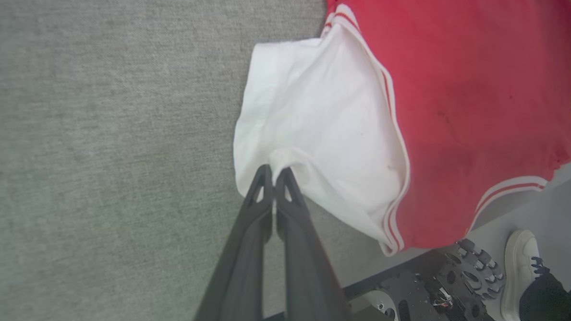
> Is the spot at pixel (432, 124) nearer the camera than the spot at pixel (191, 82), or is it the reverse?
The spot at pixel (191, 82) is closest.
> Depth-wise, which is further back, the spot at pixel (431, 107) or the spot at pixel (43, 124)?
The spot at pixel (431, 107) is farther.
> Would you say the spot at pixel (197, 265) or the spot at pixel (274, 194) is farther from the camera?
The spot at pixel (197, 265) lies farther out.
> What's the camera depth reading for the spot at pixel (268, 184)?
0.087m.
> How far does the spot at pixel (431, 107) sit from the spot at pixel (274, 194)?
The distance is about 0.153m.
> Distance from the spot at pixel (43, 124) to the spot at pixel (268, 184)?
My estimate is 0.107m.
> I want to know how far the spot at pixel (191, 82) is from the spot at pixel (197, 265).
Straight line: 0.098m.
